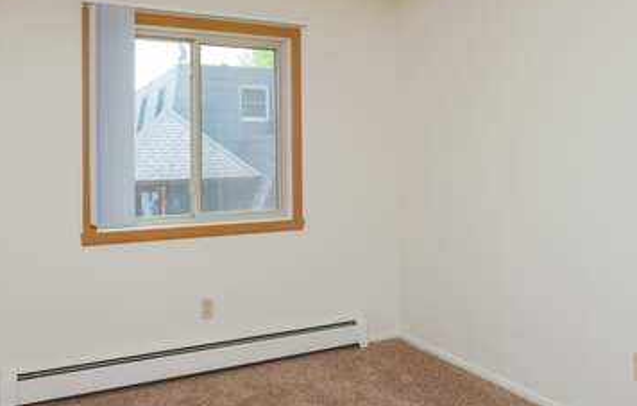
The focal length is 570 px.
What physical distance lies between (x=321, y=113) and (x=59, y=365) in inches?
80.5

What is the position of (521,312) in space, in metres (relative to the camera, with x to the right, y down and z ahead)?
(1.05, 0.55, 3.00)

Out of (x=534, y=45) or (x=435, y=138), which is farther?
(x=435, y=138)

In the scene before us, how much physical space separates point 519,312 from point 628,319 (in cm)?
62

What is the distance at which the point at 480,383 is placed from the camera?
3.16 metres

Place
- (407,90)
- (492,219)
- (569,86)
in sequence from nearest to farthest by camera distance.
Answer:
1. (569,86)
2. (492,219)
3. (407,90)

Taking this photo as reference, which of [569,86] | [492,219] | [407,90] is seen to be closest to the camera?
[569,86]

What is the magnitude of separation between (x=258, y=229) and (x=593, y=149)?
190cm

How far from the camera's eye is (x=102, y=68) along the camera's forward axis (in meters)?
2.98

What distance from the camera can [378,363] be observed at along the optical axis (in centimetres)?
346

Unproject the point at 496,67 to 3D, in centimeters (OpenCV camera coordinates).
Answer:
(97, -75, 304)

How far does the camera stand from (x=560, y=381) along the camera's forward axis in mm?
2794

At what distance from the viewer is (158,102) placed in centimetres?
335

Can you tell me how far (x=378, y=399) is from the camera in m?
2.97

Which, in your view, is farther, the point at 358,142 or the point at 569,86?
the point at 358,142

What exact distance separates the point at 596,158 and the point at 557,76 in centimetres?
45

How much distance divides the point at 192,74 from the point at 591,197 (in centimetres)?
231

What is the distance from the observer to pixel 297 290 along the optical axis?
363 centimetres

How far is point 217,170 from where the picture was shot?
3.55m

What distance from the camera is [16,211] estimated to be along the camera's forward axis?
290cm

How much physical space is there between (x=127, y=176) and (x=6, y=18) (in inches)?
38.9

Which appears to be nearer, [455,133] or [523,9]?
[523,9]

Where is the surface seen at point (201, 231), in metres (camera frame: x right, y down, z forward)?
(-0.68, 0.16, 3.33)
